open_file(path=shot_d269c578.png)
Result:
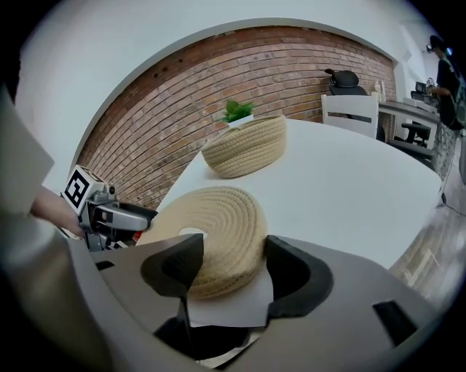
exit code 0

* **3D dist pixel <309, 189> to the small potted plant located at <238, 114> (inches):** 14.7
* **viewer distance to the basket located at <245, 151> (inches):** 8.5
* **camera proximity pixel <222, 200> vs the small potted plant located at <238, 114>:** pixel <222, 200>
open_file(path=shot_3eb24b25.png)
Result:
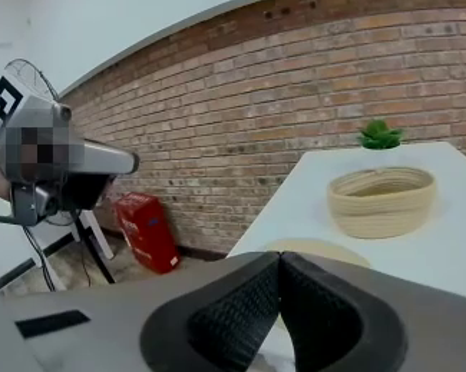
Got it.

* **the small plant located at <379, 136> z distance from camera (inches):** 18.5
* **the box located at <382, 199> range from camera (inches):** 12.4
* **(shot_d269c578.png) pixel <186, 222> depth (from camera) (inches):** 5.5
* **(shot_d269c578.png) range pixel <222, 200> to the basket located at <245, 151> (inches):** 4.6
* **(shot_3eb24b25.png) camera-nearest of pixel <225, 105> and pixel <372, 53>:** pixel <372, 53>
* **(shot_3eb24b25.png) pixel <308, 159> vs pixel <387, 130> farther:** pixel <308, 159>
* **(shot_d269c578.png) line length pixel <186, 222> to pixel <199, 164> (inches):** 13.4
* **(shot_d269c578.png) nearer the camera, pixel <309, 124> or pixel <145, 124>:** pixel <309, 124>
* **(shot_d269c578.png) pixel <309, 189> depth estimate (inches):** 5.6
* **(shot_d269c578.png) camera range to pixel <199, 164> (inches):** 17.5
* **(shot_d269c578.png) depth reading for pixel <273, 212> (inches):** 5.5
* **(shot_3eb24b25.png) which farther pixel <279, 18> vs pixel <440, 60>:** pixel <279, 18>
